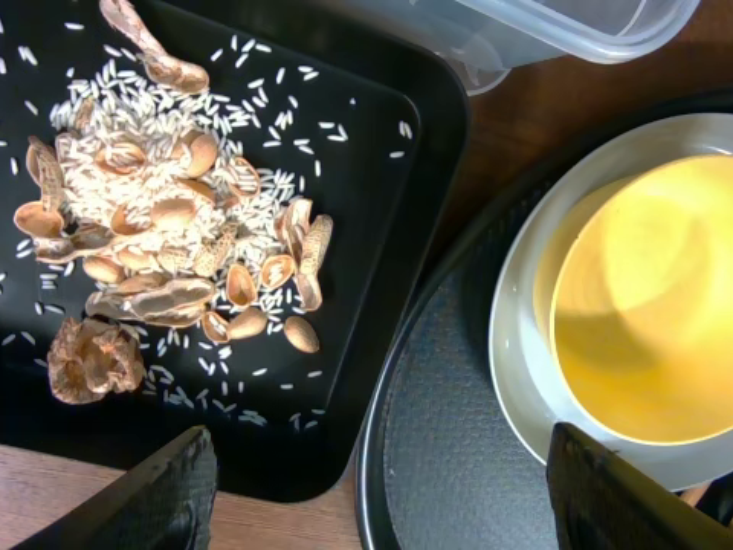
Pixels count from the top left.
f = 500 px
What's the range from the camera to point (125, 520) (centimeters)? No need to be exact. 6
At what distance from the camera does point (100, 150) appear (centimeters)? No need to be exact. 20
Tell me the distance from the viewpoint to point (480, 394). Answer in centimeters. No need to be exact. 25
